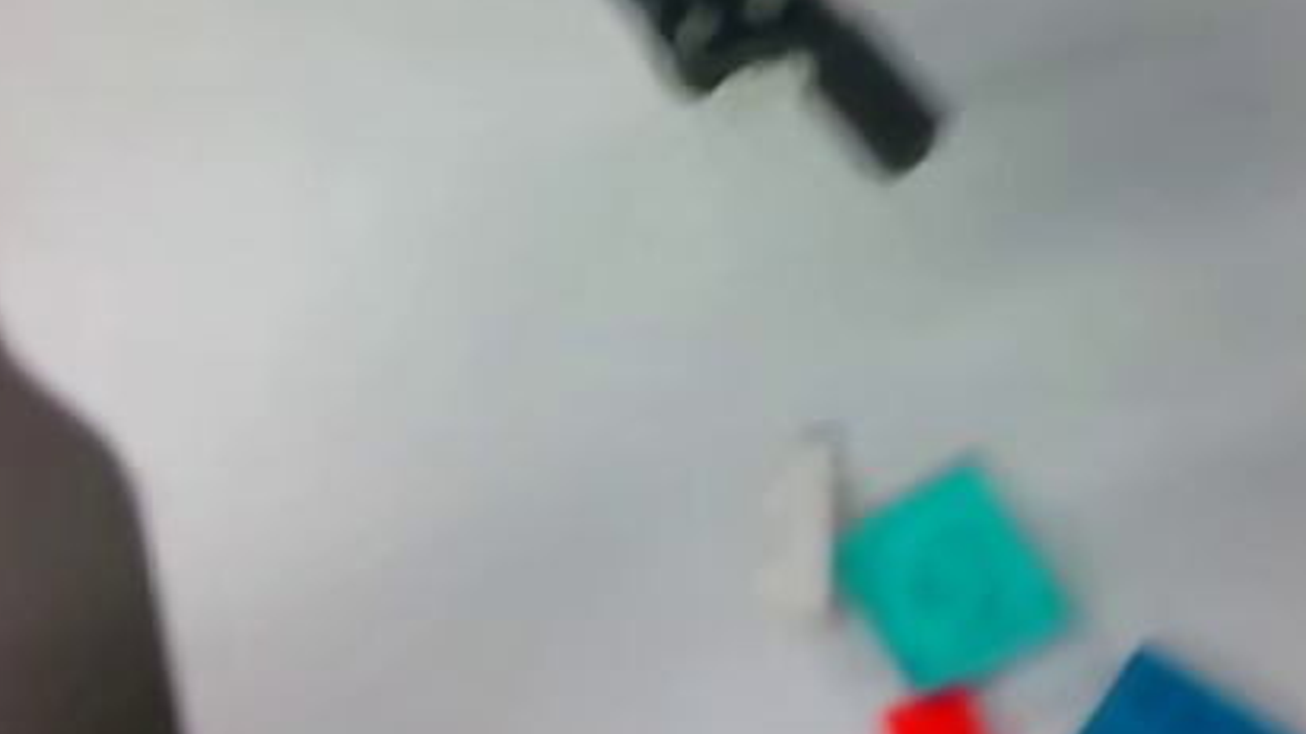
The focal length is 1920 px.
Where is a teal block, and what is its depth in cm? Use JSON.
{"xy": [948, 576], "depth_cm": 33.9}
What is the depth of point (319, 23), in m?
0.44
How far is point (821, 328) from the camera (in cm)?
37.6
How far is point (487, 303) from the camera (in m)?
0.40
